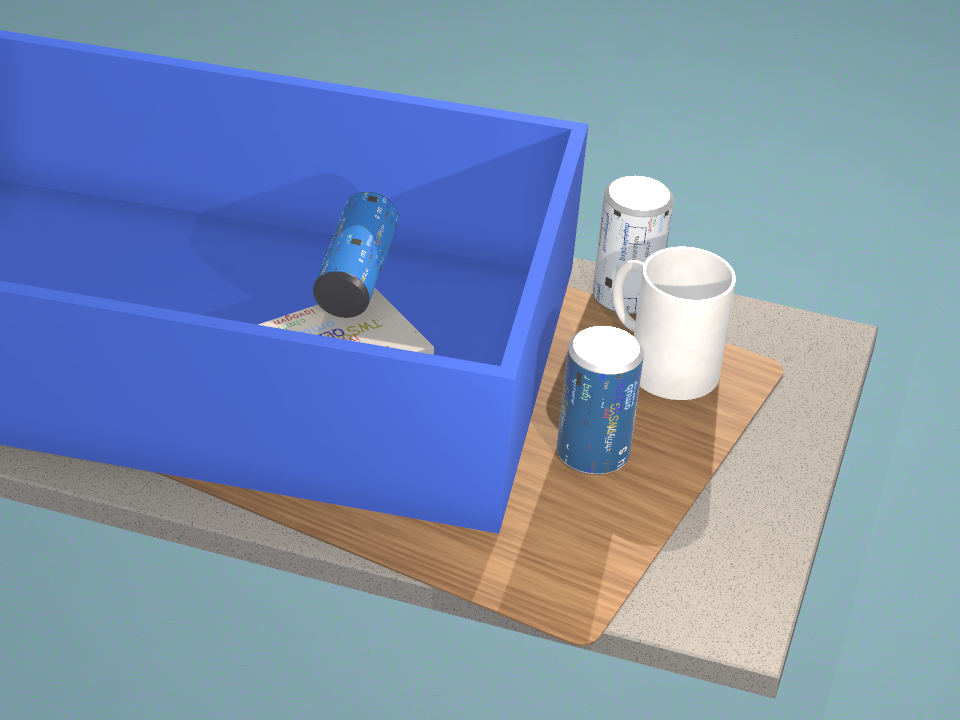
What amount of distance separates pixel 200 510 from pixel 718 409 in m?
0.492

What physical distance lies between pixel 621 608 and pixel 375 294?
1.376ft

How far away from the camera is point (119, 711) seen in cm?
273.0

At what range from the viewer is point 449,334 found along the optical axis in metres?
2.276

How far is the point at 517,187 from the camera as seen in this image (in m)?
2.314

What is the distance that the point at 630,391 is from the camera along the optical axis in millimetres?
2083

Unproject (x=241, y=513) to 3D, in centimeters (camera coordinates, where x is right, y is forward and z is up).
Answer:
(-20.5, 206.7, -13.2)

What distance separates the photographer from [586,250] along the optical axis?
350.3cm

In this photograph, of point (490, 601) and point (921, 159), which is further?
point (921, 159)

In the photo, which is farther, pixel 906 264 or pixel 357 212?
pixel 906 264

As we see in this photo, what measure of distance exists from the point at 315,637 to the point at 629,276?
2.507 ft

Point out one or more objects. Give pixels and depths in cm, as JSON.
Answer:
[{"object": "mug", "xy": [679, 319], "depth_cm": 217.0}]

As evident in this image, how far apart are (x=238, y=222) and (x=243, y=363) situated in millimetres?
418

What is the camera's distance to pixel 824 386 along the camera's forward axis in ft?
7.418

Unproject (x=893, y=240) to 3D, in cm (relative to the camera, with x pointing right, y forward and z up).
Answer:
(61.5, 357.6, 17.8)

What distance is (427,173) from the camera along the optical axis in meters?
2.324

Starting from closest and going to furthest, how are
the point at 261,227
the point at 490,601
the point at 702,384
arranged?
the point at 490,601 < the point at 702,384 < the point at 261,227

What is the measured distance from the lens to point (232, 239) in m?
2.373
